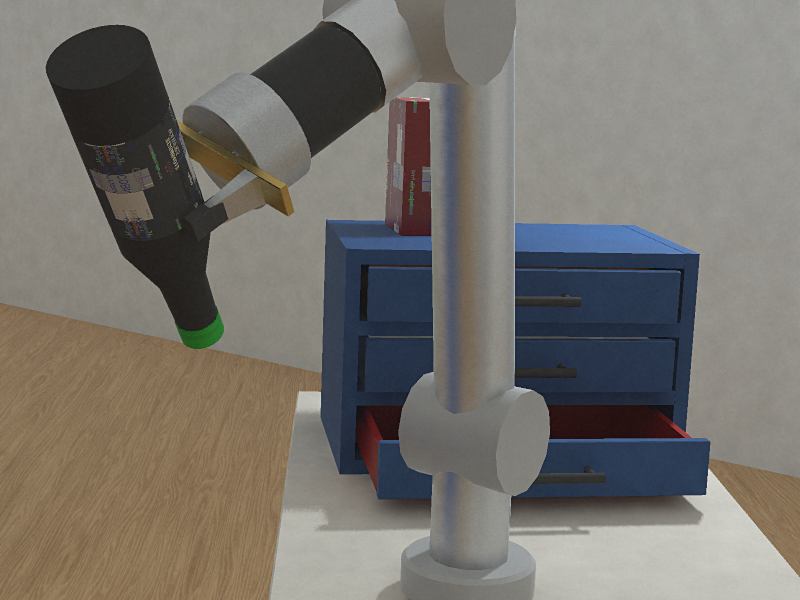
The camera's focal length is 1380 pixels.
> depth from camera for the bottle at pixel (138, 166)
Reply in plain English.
About 79.3 centimeters from the camera.
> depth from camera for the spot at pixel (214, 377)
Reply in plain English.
About 478.1 centimeters from the camera.
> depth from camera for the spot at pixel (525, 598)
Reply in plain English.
About 120.5 centimeters from the camera.
